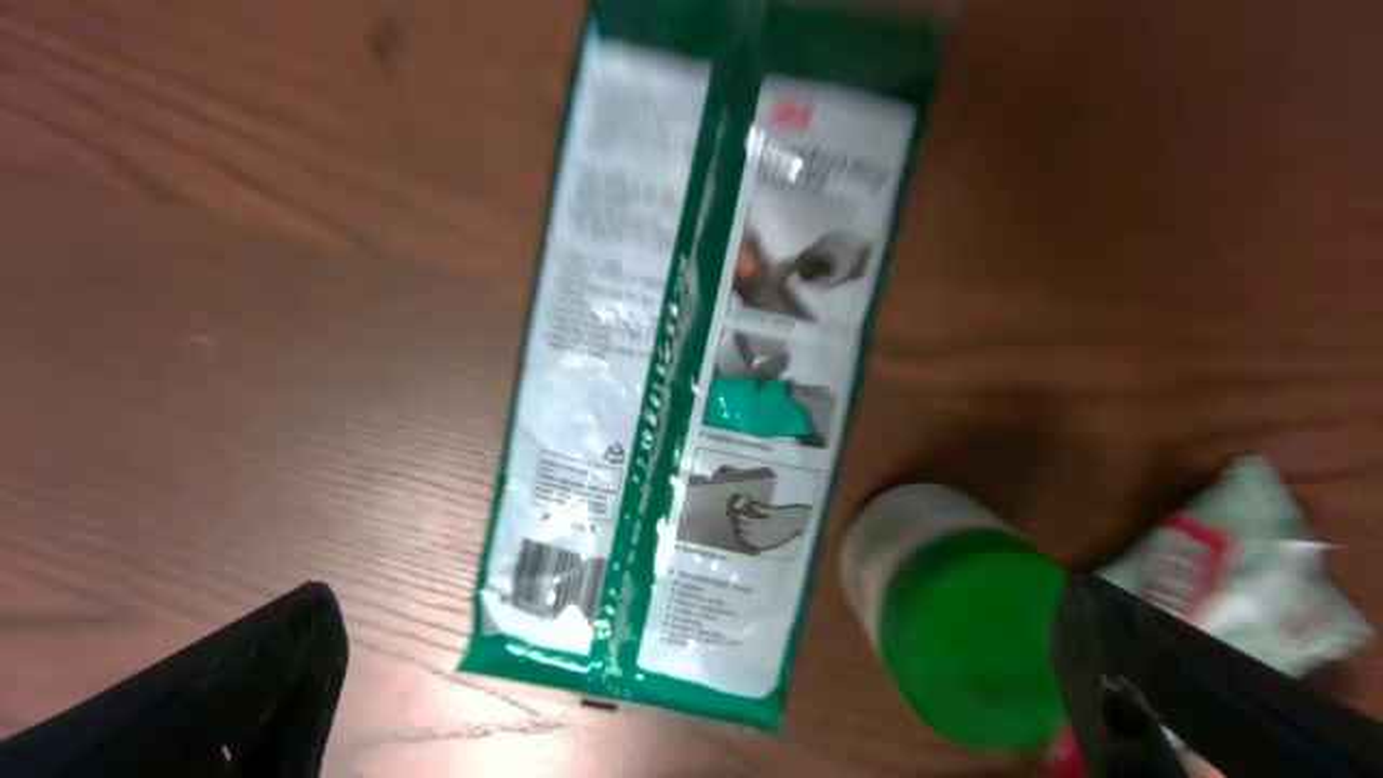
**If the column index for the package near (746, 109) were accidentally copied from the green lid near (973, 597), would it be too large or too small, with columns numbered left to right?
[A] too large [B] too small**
[A] too large

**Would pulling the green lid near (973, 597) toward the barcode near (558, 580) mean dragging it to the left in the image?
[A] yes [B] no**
[A] yes

